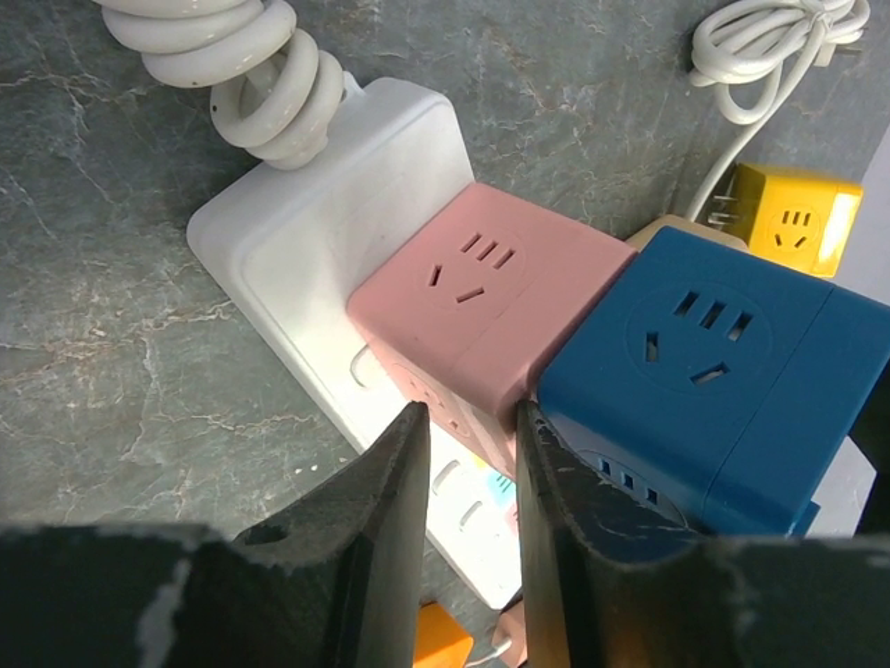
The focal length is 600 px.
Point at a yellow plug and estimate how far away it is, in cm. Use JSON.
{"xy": [796, 208], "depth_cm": 36.0}
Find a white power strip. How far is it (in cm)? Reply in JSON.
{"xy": [299, 230], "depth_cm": 14.8}
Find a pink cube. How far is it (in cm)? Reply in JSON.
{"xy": [472, 306], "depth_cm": 15.3}
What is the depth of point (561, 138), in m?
0.26
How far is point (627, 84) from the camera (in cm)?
27.4
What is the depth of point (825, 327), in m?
0.13
